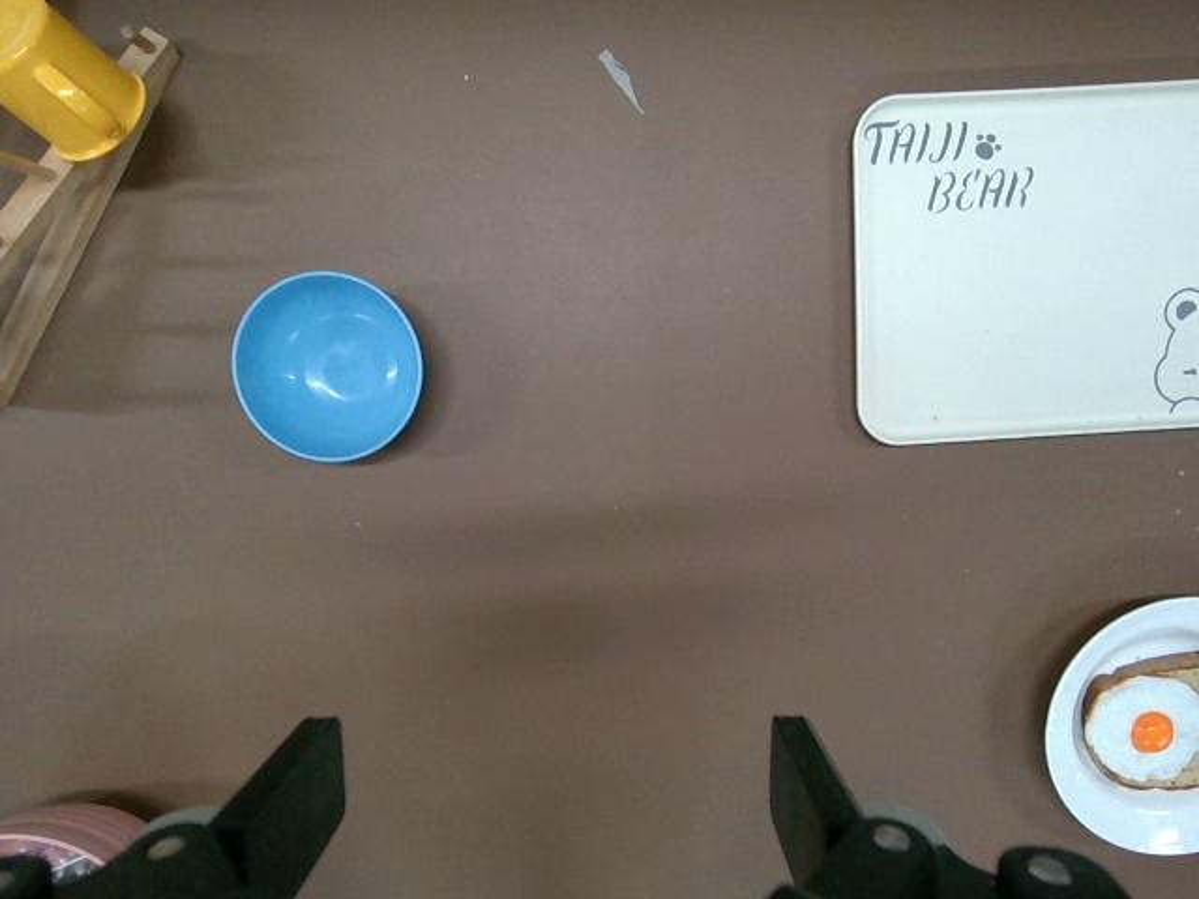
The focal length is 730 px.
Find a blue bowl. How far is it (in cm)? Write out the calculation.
Pixel: (326, 354)
Edges: (233, 367), (422, 367)
Apparent size = 422 - 233 = 189 px
True size ≈ 13.2 cm
Depth = focal length * true size / apparent size = 730 * 13.2 / 189 = 51.0 cm
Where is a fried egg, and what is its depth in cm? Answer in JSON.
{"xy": [1143, 722], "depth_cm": 59.0}
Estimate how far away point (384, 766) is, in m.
0.60
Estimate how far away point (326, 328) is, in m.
0.54
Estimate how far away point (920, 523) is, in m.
0.59
